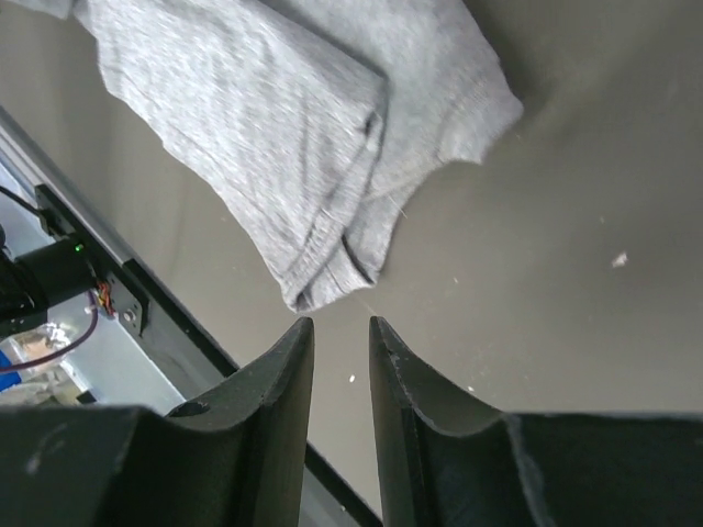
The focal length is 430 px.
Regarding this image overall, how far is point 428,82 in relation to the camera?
0.156 metres

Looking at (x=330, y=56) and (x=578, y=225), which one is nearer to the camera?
(x=578, y=225)

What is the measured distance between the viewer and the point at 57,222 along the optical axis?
0.488m

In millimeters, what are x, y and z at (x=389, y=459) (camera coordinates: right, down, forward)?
(8, 38, 86)

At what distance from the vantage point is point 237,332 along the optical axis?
36.3 centimetres

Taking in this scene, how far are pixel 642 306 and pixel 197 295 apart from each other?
1.079ft

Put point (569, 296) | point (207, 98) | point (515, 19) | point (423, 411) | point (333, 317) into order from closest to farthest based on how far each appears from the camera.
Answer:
point (423, 411) < point (515, 19) < point (569, 296) < point (207, 98) < point (333, 317)

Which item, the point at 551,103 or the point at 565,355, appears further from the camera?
the point at 565,355

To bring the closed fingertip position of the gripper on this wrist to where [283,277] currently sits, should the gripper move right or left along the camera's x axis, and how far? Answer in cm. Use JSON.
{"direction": "left", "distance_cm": 3.5}

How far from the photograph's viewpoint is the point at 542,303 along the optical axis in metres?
0.183

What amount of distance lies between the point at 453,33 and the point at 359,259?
0.118m

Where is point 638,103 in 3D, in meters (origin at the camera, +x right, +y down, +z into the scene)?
(0.089, -0.051, 0.132)

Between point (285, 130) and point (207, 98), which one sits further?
point (207, 98)

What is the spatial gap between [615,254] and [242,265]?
0.235 meters

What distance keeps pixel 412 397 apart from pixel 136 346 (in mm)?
531

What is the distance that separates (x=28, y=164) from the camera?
490mm

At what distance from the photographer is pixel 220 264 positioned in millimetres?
330

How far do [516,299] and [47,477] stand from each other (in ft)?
0.607

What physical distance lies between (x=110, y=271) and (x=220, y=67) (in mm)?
324

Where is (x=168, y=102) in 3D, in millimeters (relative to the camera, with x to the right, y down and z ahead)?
(-107, -96, 250)

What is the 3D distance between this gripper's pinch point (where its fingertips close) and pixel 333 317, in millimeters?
127

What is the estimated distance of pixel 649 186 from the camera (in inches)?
5.53

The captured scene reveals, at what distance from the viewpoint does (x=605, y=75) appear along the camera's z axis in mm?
134

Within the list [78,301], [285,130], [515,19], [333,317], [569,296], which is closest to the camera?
[515,19]

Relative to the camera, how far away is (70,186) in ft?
1.459

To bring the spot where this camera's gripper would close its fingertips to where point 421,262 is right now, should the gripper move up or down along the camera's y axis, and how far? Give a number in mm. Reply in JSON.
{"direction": "up", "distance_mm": 22}

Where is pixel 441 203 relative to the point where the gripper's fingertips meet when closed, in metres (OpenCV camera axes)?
(0.043, -0.048, 0.042)
